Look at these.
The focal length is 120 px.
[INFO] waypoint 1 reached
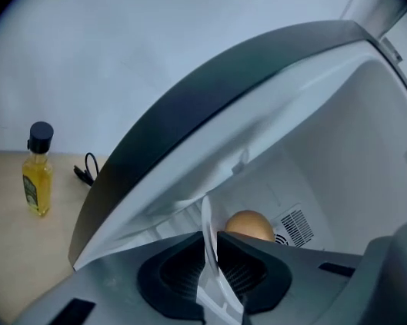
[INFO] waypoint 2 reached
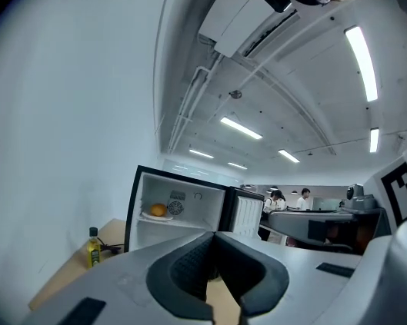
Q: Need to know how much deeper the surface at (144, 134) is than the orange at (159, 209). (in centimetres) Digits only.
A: 87.4
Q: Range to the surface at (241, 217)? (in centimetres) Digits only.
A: 50.4
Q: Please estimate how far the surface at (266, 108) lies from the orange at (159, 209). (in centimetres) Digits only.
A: 303.9
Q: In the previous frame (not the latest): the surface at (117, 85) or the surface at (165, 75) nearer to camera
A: surface at (117, 85)
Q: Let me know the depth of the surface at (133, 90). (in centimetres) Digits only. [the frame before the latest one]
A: 24.8
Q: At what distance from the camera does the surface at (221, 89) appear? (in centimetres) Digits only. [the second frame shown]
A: 237.7
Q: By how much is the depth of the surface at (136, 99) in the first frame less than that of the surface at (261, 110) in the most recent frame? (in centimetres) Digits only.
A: 230.5
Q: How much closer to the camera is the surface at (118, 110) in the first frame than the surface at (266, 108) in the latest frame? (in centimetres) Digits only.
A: 221.4
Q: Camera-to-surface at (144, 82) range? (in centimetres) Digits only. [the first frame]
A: 25.1
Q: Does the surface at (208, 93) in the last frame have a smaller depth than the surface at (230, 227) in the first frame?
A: Nope.
